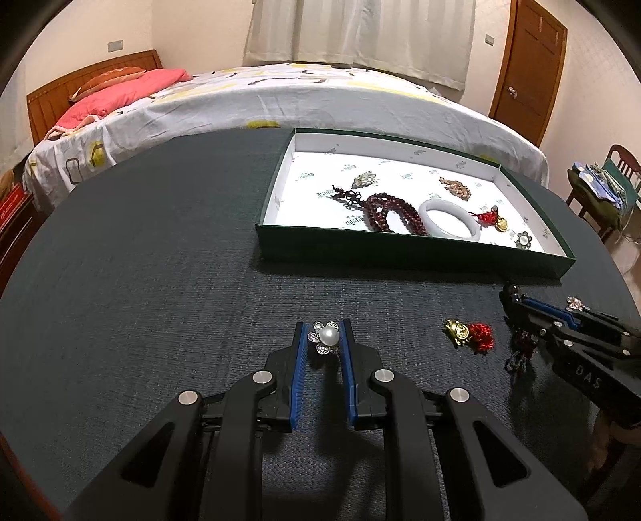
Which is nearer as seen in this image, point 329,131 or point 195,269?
point 195,269

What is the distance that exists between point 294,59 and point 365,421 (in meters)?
1.953

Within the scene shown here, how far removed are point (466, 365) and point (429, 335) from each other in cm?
3.4

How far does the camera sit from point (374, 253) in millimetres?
164

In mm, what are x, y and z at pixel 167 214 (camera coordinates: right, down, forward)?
(-162, -56, 214)

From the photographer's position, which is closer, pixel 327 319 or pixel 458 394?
pixel 458 394

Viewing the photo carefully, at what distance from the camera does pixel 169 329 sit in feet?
0.442

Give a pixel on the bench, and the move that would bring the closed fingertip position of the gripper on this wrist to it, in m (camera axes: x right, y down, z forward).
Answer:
(160, 280), offset (-0.125, -0.025, 0.028)

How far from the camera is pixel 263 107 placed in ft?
1.462

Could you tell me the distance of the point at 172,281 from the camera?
0.160 m

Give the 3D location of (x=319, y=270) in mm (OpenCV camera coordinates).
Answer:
(-3, 1, 175)

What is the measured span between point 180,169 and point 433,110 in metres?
0.526

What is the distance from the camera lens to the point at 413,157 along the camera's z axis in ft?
1.003

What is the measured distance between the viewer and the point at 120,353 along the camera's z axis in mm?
116

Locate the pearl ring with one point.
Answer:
(325, 337)

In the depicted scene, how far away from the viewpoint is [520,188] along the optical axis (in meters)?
0.256

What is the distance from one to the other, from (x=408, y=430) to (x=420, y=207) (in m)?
0.209

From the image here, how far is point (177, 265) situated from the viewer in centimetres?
17.0

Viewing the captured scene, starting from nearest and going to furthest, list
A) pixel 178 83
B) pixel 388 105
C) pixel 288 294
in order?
pixel 288 294
pixel 388 105
pixel 178 83
